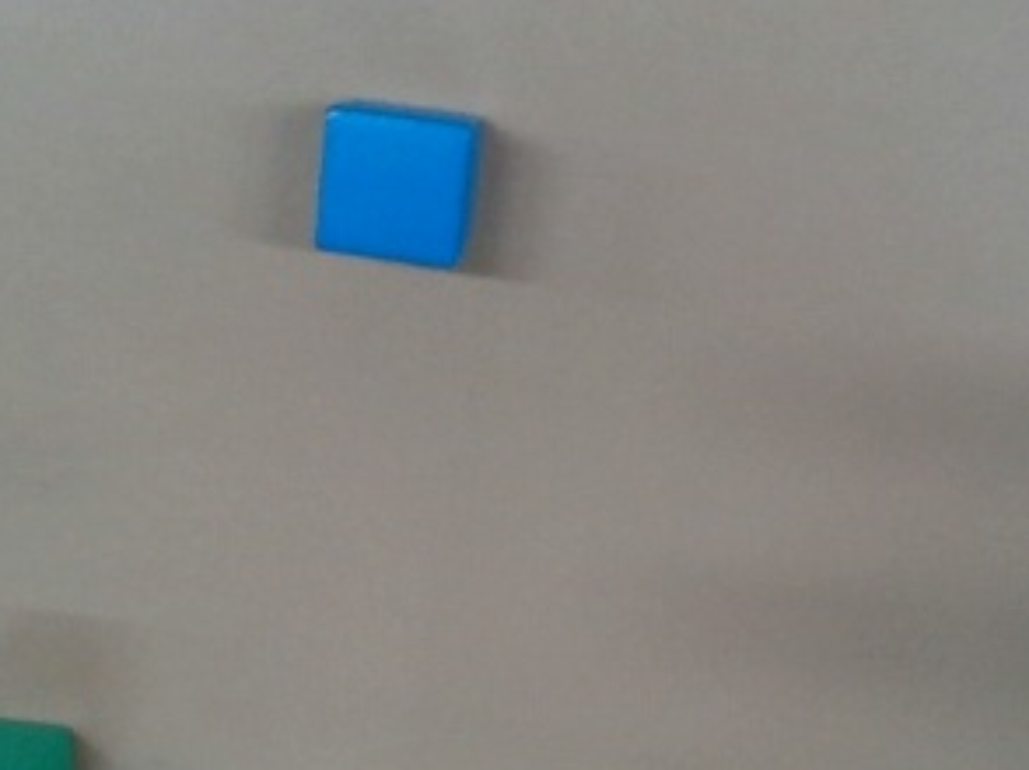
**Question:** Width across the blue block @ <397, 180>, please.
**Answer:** ~5.1 centimeters

